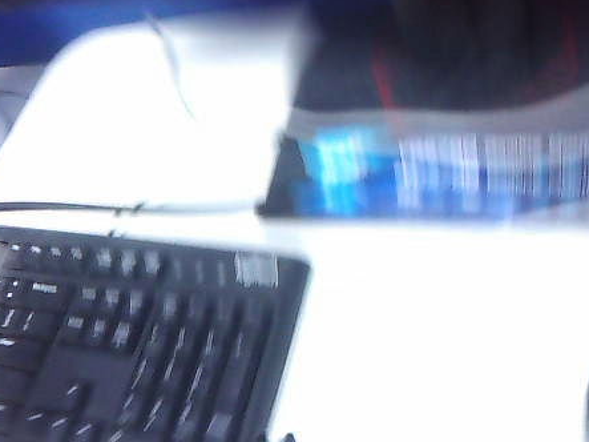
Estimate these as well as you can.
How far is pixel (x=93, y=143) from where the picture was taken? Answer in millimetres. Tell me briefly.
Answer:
Seen from the camera, pixel (x=93, y=143) lies at a depth of 508 mm.
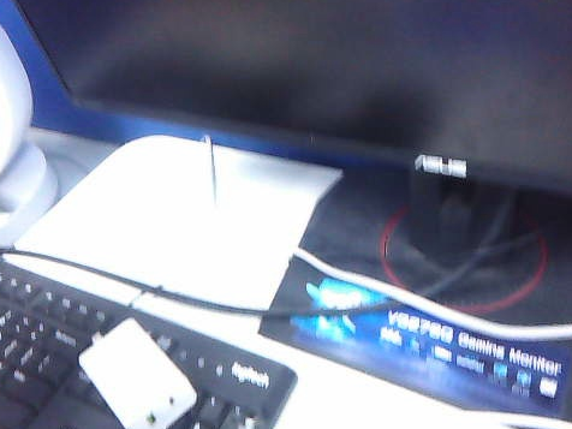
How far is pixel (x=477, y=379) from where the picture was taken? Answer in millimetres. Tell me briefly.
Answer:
Seen from the camera, pixel (x=477, y=379) lies at a depth of 355 mm.
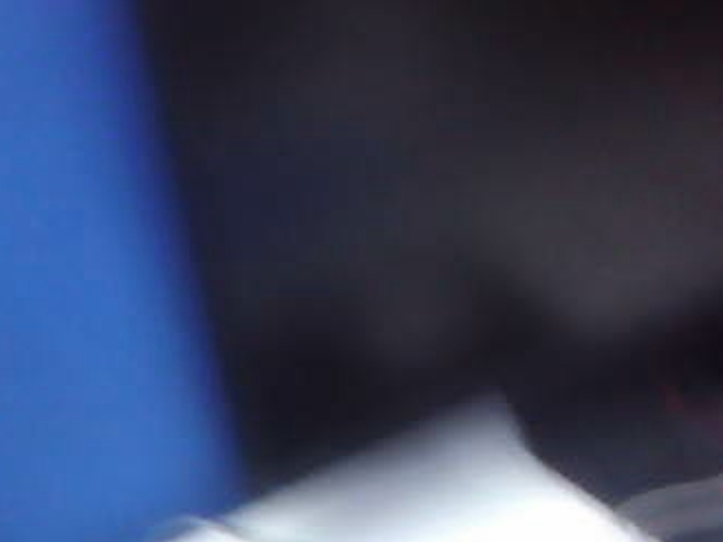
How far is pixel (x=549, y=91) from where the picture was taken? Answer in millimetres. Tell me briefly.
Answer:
Seen from the camera, pixel (x=549, y=91) lies at a depth of 320 mm.
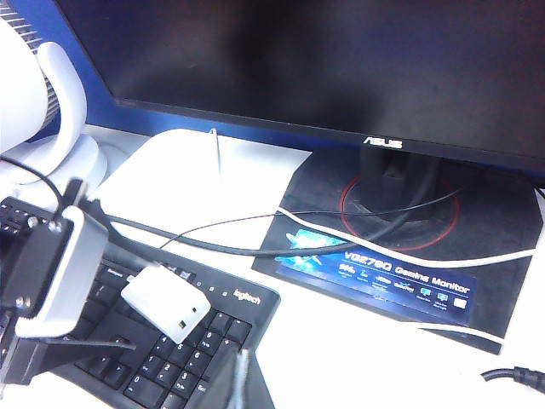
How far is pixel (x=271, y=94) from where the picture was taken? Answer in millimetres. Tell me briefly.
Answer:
Seen from the camera, pixel (x=271, y=94) lies at a depth of 319 mm.
